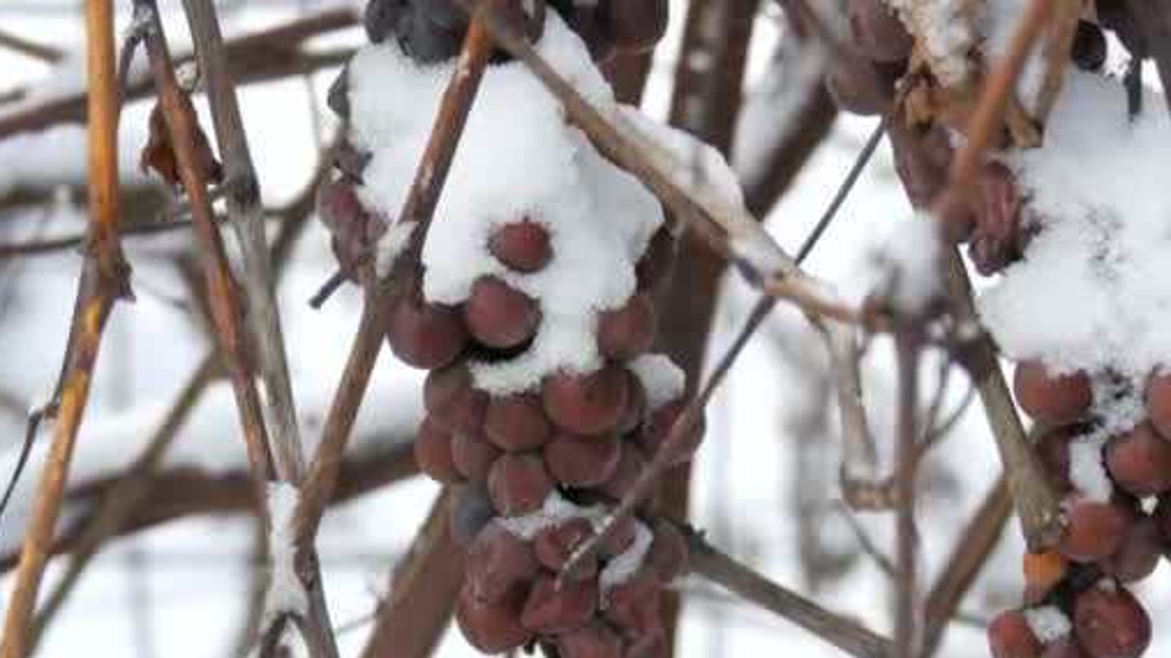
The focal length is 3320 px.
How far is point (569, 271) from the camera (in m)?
0.592
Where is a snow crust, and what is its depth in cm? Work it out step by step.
Location: (511, 195)
Edge pixels: (391, 42), (599, 361)
Span in the image = √((599 − 391)² + (361 − 42)²) = 381 px
Physical span ≈ 6.9 cm
Depth = focal length × physical span ÷ span in the image = 3320 × 6.9 ÷ 381 = 60.1 cm
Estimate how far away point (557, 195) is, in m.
0.596
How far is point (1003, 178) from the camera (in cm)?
58.1
